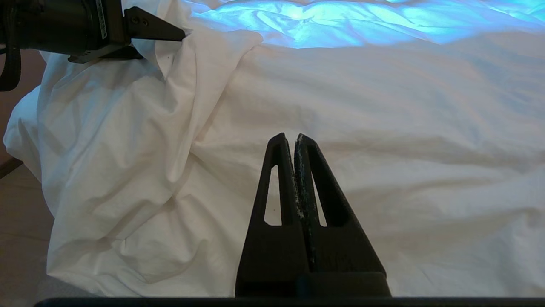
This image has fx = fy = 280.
How much more distant from the viewpoint is point column 14, row 180 than point column 62, row 92? I need it in inches.
Answer: 30.6
Say which is nearer to the lens: point column 490, row 222 or point column 107, row 66.
Answer: point column 490, row 222
Please report the distance between the lens and point column 22, row 241. I need it in inches.
Answer: 35.8
How far is point column 107, row 66 located from point column 61, row 108? I need it in inches.
Answer: 2.8
Next: point column 61, row 108 or point column 27, row 276, which is closer to the camera?
Answer: point column 61, row 108
For the log: distance between point column 22, row 241 and point column 62, row 92? I need it in inches.
Answer: 35.9
